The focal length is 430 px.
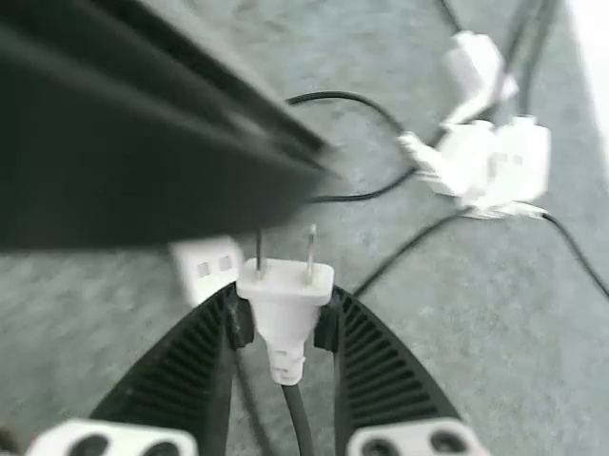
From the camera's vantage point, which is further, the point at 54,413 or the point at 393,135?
the point at 393,135

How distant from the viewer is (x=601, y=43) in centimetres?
38.5

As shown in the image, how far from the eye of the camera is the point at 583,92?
0.40 meters

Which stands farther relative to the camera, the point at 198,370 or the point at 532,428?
the point at 532,428

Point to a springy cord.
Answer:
(295, 418)

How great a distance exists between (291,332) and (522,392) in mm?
310

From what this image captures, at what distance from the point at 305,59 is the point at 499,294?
0.23 m

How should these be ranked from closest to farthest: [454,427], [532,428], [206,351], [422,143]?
[454,427]
[206,351]
[422,143]
[532,428]

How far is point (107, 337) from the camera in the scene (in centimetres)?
22.2

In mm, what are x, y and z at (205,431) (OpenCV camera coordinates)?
(-18, 39, 80)

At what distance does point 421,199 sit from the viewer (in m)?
0.31

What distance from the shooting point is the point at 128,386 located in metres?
0.08

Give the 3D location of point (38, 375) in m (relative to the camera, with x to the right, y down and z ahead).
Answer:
(-0.126, 0.074, 0.209)

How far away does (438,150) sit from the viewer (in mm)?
313

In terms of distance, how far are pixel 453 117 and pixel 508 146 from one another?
48 millimetres

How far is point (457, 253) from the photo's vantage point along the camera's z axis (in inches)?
12.90

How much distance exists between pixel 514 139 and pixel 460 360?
0.16 meters

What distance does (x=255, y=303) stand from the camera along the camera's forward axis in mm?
121
